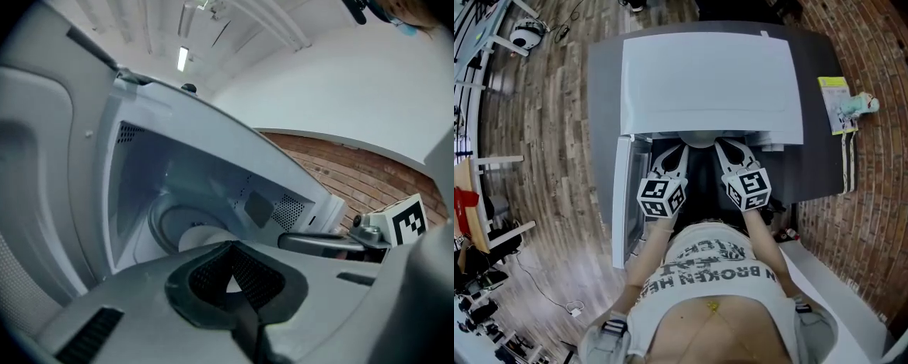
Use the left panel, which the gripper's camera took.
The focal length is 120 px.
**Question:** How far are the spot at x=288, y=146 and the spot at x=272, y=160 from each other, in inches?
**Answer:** 43.4in

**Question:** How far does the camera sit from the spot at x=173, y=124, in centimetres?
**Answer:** 7.3cm

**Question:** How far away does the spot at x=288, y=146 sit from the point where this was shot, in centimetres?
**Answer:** 101.9cm

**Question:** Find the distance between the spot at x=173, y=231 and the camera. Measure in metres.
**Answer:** 0.214m

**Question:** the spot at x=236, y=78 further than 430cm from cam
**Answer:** No

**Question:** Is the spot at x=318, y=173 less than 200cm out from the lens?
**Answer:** Yes

